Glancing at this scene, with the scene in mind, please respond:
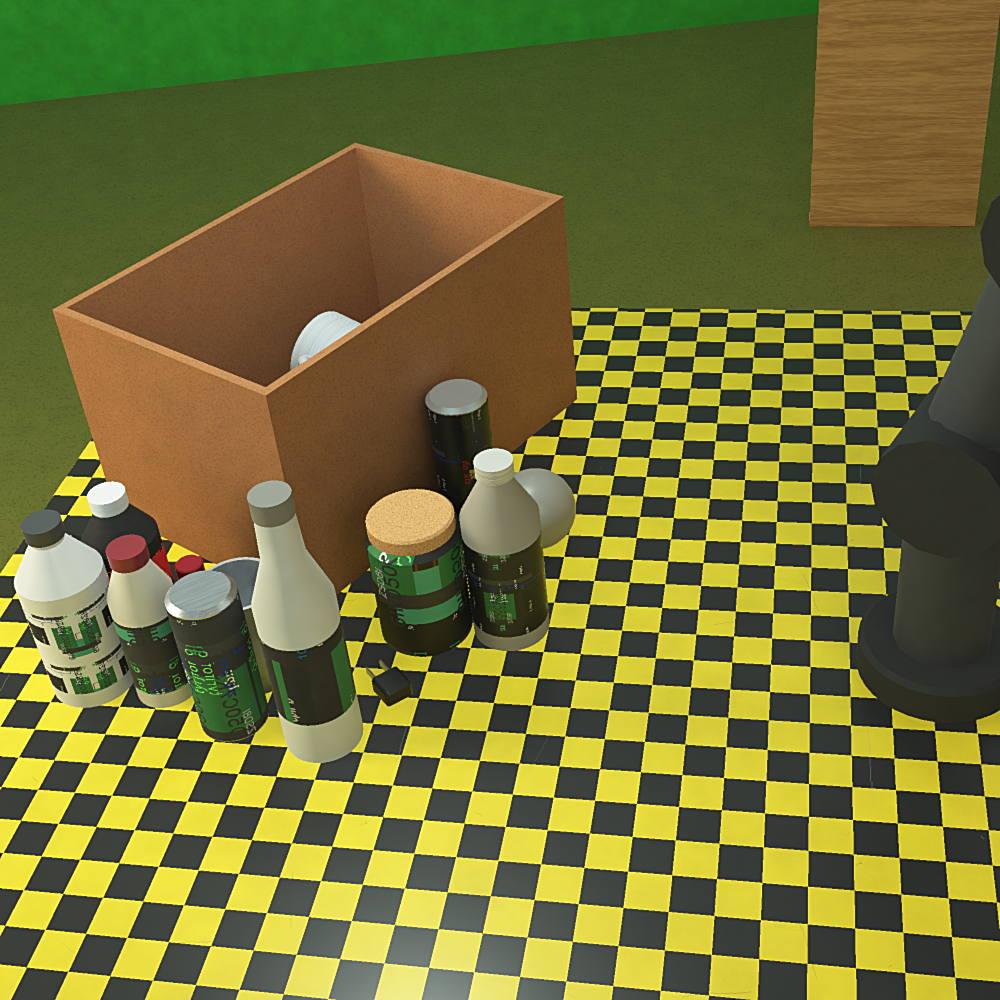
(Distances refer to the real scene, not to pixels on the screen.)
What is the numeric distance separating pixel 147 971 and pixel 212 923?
0.052 m

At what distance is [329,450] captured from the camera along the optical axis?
46.32 inches

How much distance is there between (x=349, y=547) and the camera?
1239mm

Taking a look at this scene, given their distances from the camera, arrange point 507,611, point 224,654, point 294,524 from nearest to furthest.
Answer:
1. point 294,524
2. point 224,654
3. point 507,611

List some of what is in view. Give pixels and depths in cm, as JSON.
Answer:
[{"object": "plug", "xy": [390, 684], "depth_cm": 112.9}]

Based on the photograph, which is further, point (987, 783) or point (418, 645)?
point (418, 645)

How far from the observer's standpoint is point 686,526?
127.8 centimetres

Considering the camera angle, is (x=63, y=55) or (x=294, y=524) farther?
(x=63, y=55)

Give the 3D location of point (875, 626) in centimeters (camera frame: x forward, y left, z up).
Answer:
(110.6, -28.5, -9.6)

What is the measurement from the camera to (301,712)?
1.061 meters

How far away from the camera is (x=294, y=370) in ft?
3.681

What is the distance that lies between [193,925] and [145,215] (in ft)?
8.710

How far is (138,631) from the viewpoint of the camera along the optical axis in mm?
1105

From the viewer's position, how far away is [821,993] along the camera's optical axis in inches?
35.47

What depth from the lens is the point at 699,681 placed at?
3.691 feet

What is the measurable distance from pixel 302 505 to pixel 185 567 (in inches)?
4.84

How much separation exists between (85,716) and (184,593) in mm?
176

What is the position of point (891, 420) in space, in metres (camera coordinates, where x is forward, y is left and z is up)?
(1.377, -0.370, 0.075)
